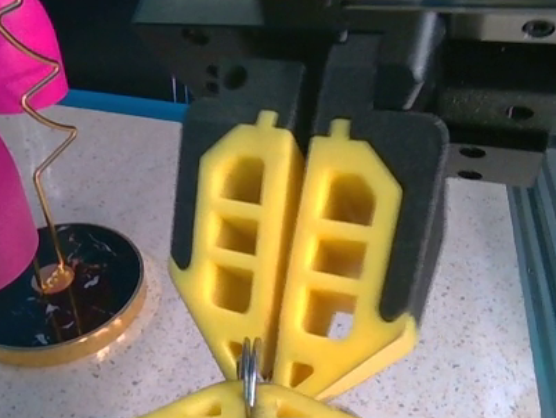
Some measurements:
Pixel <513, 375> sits 0.416 m from the camera.
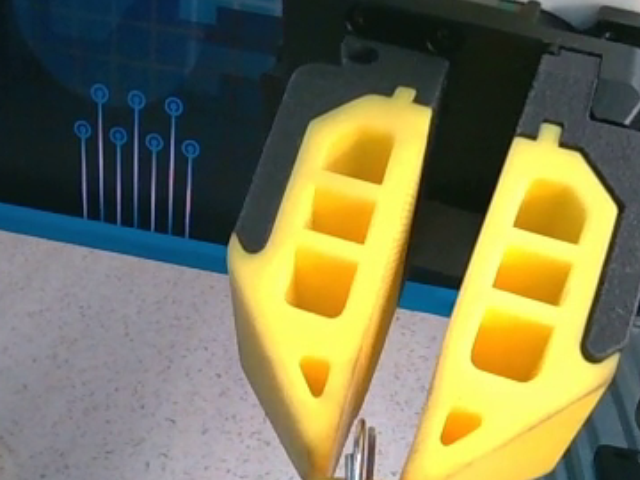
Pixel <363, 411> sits 0.498 m from the camera.
